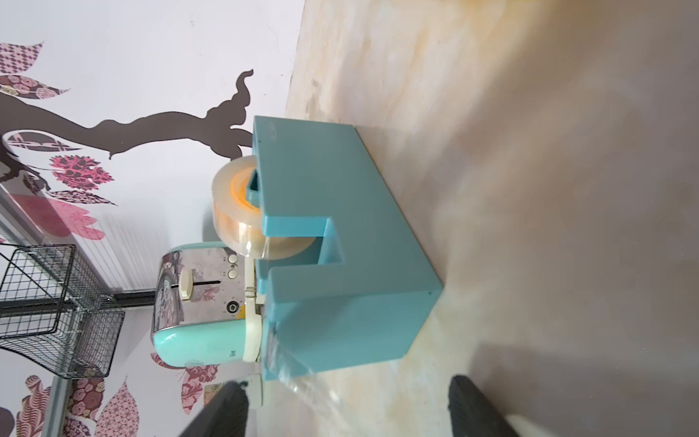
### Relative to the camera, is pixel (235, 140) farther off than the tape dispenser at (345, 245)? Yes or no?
yes

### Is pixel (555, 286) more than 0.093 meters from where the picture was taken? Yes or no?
no

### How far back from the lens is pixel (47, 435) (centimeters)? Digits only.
73.1

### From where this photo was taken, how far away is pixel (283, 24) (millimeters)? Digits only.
390

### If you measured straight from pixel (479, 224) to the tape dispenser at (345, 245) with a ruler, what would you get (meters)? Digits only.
0.045

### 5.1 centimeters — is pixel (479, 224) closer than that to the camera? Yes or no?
no

